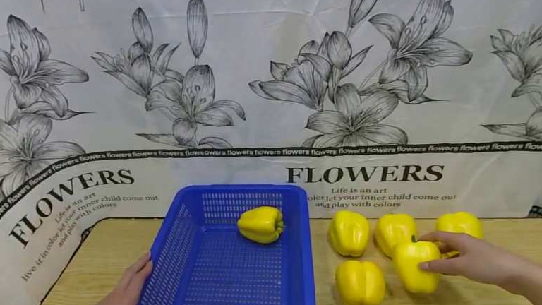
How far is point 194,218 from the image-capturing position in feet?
2.320

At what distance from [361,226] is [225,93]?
14.67 inches

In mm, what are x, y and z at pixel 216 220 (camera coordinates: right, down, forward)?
(-120, 167, 737)

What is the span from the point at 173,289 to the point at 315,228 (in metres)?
0.324

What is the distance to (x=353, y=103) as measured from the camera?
60.6cm

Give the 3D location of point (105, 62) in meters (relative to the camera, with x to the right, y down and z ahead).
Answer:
(-0.276, -0.166, 0.564)

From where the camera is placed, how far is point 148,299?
0.488 metres

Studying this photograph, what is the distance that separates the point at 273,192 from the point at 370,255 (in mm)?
231

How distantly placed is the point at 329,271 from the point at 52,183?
0.564 metres

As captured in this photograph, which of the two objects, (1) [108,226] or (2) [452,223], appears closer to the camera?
(2) [452,223]

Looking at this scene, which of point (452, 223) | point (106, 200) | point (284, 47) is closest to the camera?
point (284, 47)

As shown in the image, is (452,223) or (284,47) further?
(452,223)

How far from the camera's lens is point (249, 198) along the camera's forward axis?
725 mm

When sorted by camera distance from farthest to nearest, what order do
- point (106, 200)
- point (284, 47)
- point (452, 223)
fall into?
point (106, 200), point (452, 223), point (284, 47)

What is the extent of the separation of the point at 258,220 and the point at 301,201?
0.094 metres

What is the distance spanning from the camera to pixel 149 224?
2.549 feet

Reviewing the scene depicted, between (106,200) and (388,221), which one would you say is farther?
(106,200)

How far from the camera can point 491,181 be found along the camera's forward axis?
692 mm

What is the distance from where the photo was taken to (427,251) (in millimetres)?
534

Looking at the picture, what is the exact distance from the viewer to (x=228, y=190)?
0.714 metres

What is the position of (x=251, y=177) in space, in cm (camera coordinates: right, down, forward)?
(-4.0, 5.7, 69.1)

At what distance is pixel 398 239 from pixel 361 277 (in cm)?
13.5

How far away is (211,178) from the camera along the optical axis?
0.694 metres
